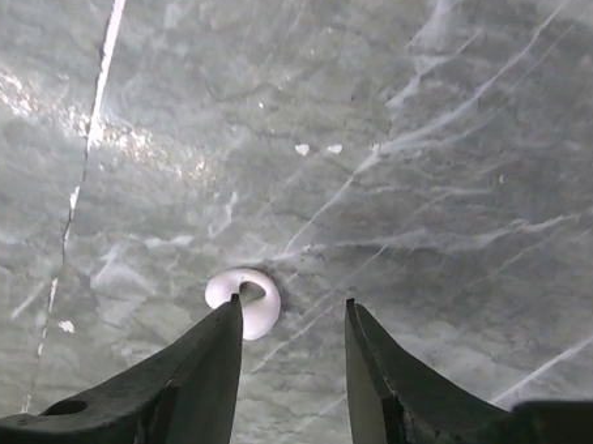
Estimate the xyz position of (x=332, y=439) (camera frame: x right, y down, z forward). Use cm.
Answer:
(1.5, 9.3, 21.5)

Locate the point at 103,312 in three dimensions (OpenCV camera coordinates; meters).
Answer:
(-0.077, 0.036, 0.204)

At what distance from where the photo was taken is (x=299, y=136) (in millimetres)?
172

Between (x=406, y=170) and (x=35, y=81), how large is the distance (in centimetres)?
12.7

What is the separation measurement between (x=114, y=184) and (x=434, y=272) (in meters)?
0.118

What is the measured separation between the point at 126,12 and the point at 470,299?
15.1 cm

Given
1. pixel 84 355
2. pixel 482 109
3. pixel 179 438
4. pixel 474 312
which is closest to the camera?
pixel 179 438

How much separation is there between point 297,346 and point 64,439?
0.159m

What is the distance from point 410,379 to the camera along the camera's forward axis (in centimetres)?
8.8

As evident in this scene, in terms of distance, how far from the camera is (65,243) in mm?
195

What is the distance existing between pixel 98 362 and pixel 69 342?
0.014 metres

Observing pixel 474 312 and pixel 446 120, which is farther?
pixel 474 312

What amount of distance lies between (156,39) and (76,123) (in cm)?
4.1

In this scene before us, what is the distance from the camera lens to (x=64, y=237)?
19.4cm

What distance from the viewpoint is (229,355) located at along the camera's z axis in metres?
0.128

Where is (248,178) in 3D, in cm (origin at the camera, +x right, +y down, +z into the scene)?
(-1.6, -1.5, 17.8)

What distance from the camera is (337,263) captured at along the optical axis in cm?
18.6

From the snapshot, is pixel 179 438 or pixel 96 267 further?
pixel 96 267

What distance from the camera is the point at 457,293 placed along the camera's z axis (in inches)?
7.29

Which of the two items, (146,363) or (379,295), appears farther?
(379,295)

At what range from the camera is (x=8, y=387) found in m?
0.223

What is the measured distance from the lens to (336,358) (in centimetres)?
20.0

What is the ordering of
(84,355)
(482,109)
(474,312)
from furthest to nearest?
1. (84,355)
2. (474,312)
3. (482,109)
